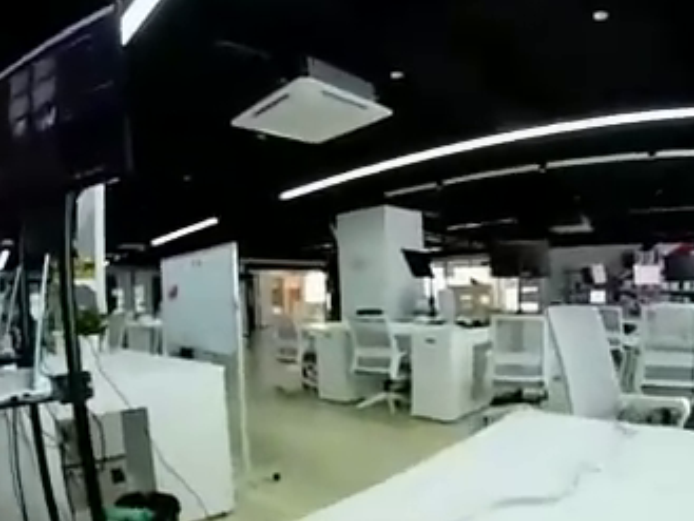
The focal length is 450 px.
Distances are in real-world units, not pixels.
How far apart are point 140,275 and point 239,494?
312.7cm

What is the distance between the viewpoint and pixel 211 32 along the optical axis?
2.405m

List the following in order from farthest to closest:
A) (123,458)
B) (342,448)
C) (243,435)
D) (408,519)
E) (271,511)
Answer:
(342,448) → (243,435) → (271,511) → (123,458) → (408,519)

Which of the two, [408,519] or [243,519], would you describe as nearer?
[408,519]

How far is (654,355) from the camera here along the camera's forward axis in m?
2.289

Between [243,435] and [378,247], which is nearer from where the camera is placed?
[243,435]

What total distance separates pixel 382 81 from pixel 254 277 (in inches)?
105.05

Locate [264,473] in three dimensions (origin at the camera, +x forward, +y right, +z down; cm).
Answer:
(233.8, -46.0, 123.2)

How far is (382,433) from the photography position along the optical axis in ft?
10.269

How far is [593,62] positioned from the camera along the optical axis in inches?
105.17

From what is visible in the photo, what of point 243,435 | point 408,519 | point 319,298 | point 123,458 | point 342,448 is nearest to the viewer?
point 408,519

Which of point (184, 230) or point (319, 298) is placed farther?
point (319, 298)

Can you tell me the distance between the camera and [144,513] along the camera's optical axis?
1231 mm

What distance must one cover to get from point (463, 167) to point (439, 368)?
103.87 inches

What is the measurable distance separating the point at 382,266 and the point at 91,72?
4295 millimetres

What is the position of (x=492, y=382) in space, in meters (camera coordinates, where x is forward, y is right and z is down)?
(3.255, 1.158, 0.903)

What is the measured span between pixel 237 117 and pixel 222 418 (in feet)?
7.460

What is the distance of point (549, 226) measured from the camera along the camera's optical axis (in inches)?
203.10

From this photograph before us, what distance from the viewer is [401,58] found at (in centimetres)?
287.0

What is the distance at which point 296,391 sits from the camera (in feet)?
15.329

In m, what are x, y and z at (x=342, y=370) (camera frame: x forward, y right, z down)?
(4.054, -0.031, 1.015)

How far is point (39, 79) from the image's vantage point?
2.255 feet

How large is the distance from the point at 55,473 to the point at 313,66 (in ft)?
8.938
